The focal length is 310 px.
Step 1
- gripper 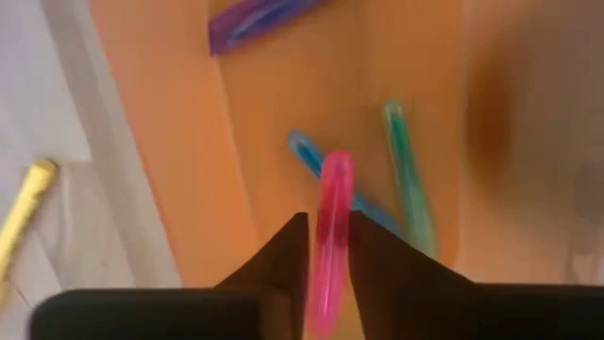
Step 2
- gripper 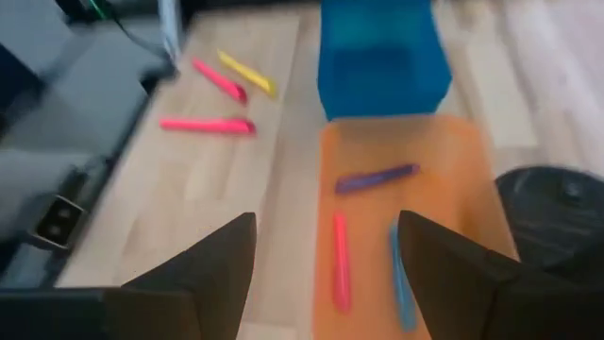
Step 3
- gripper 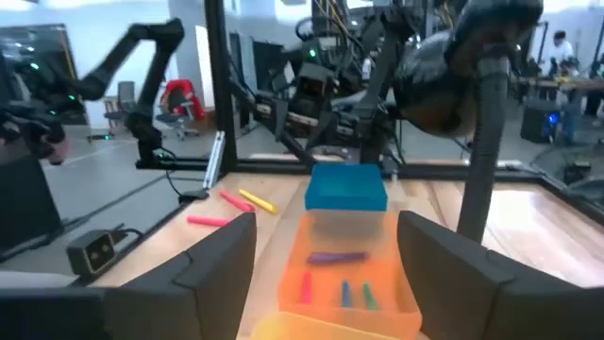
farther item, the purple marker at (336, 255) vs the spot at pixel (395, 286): purple marker at (336, 255)
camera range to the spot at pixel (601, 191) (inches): 22
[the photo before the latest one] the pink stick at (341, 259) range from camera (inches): 11
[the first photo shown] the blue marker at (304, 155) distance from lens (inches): 6
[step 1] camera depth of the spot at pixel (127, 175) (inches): 6
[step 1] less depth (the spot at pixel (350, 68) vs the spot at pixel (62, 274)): spot at pixel (350, 68)
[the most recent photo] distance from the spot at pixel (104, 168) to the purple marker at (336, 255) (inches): 169
